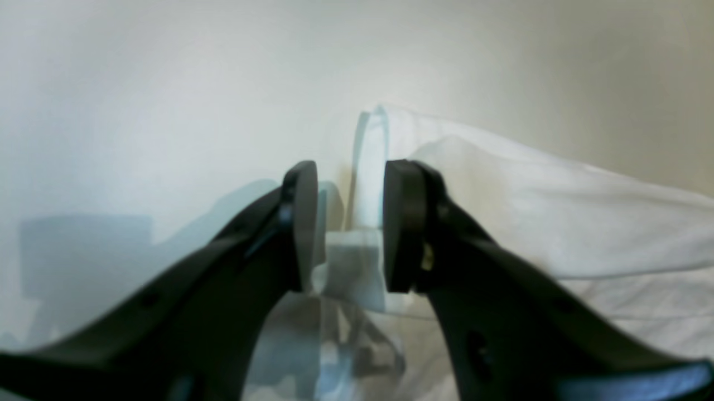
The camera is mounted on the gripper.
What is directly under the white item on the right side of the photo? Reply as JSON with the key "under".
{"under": "a pale, smooth flat surface"}

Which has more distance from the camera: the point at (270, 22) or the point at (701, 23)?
point at (701, 23)

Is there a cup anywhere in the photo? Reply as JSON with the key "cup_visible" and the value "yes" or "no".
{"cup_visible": "no"}

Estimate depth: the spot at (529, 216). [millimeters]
163

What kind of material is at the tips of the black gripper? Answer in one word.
Fabric

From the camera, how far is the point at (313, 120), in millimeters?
148

